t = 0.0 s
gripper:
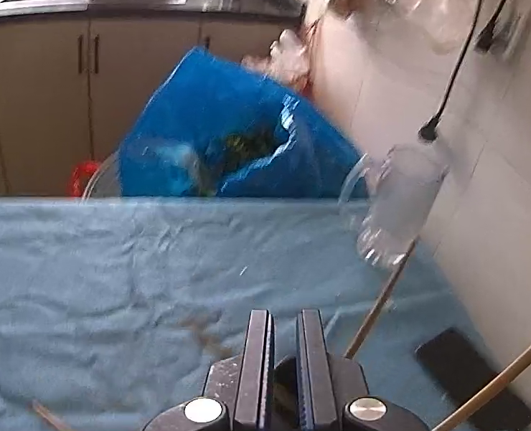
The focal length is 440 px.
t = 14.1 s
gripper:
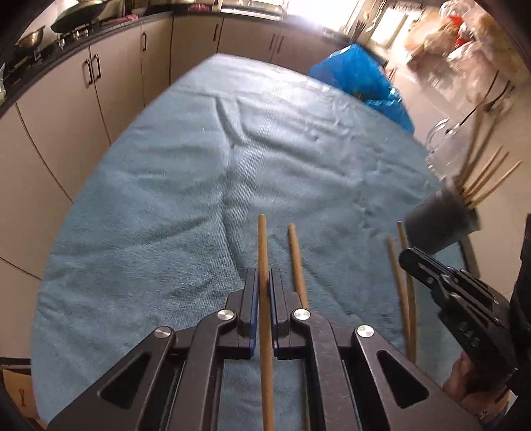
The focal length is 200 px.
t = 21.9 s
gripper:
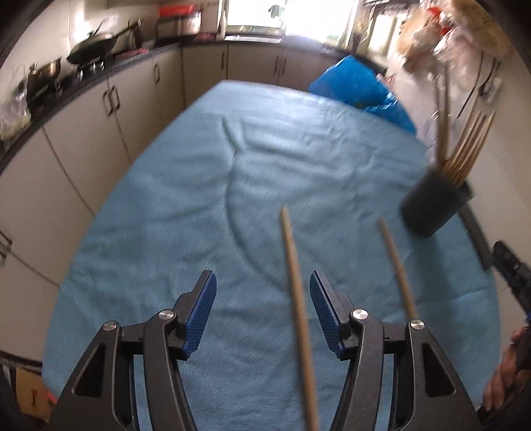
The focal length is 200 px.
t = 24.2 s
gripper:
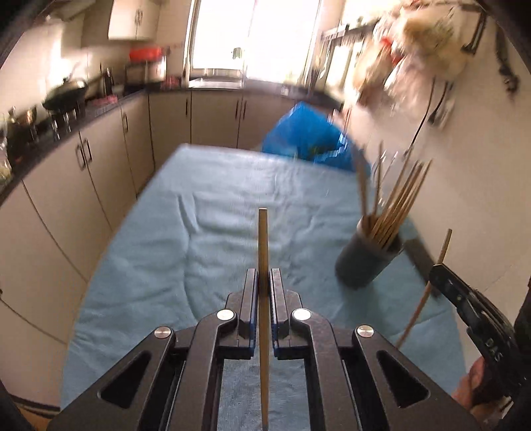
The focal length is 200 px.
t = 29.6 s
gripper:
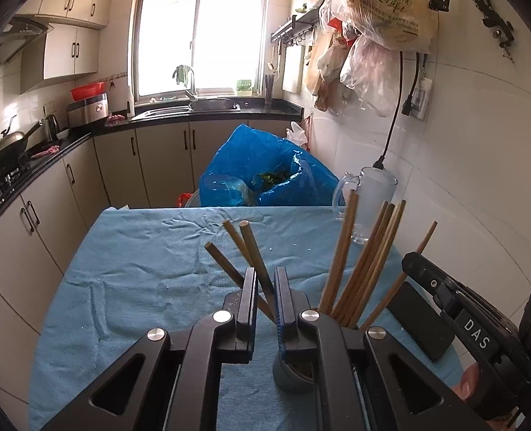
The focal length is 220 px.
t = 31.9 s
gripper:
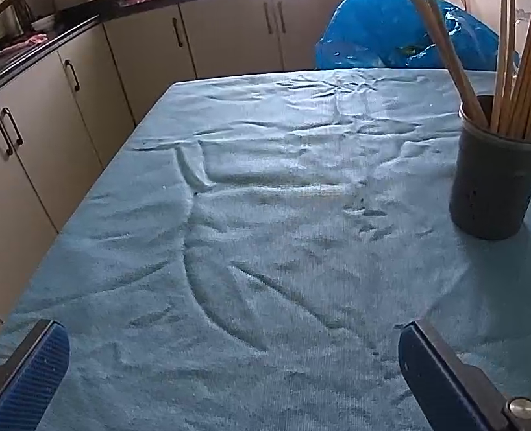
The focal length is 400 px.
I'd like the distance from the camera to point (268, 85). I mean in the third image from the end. 1278 mm
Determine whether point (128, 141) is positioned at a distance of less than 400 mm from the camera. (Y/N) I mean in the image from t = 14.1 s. Y
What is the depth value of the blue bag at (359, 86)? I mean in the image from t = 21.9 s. 604 mm
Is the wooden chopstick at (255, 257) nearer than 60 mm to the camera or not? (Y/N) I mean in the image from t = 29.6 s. N
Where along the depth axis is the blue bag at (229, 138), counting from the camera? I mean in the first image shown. 902 mm
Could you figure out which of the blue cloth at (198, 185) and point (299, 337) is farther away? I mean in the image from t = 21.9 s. The blue cloth at (198, 185)
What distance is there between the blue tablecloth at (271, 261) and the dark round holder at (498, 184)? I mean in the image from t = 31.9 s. 195 mm
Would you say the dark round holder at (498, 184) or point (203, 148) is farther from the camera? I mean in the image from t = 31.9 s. Point (203, 148)
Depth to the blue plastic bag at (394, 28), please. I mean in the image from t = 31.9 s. 806 mm
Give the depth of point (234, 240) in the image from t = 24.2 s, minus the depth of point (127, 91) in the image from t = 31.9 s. -1328 mm
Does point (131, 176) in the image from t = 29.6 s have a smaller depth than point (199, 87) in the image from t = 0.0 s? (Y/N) N
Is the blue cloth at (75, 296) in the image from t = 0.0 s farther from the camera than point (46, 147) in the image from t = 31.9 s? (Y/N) N
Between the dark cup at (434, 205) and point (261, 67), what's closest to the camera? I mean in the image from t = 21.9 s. The dark cup at (434, 205)
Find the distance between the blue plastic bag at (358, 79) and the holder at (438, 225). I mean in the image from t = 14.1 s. 665 mm
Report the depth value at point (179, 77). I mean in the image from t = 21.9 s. 1136 mm
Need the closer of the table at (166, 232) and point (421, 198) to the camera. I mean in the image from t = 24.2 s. The table at (166, 232)
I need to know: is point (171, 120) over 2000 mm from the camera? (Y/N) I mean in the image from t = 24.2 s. N
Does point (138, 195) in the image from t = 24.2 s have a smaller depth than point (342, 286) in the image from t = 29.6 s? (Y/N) N
